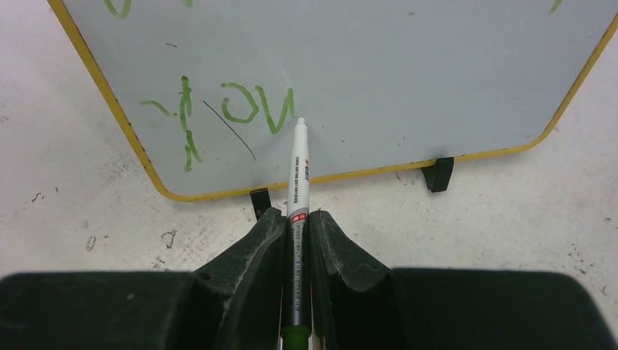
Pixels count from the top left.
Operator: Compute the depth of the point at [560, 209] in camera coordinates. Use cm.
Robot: 27.1 cm.
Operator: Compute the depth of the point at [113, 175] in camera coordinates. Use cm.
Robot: 26.5 cm.
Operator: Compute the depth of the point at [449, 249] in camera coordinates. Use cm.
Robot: 25.7 cm.
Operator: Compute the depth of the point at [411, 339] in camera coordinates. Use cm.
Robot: 2.9 cm.
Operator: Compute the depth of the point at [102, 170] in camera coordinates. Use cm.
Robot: 26.6 cm.
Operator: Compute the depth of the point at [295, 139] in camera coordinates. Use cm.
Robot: 17.9 cm.
